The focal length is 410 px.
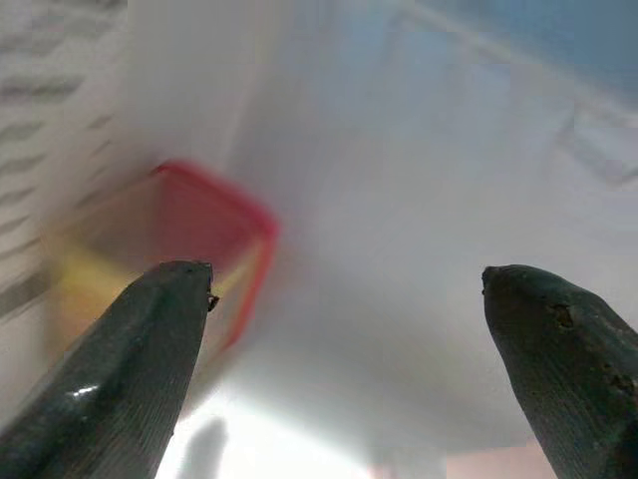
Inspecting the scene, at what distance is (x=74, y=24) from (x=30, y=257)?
7.8 cm

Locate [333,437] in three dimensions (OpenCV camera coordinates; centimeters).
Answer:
(0.8, 10.4, 20.9)

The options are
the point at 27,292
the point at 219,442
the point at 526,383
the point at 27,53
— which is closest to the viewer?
the point at 526,383

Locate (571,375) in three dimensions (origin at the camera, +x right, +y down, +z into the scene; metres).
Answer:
(0.042, 0.023, 0.066)

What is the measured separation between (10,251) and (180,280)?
3.48 inches

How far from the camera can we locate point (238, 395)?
0.205 meters

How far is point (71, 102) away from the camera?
0.120 metres

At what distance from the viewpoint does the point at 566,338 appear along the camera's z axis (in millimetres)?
67

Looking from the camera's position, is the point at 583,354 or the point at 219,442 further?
the point at 219,442

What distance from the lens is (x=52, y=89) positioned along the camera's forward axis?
0.367 ft

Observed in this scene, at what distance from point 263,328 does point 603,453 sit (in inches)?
7.81

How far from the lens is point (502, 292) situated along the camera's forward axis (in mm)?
88

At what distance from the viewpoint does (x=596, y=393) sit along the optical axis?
0.061m

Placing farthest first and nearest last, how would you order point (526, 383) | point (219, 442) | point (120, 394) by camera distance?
1. point (219, 442)
2. point (526, 383)
3. point (120, 394)

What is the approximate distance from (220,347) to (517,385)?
0.172m

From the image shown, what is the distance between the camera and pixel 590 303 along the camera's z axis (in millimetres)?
70

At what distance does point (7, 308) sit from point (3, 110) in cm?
7.2

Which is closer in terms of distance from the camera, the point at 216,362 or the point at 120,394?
the point at 120,394

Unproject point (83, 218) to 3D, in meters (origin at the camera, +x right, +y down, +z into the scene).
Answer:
(-0.090, -0.008, 0.154)

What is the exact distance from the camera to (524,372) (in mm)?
79

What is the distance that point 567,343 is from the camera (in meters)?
0.067

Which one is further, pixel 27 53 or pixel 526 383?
pixel 27 53
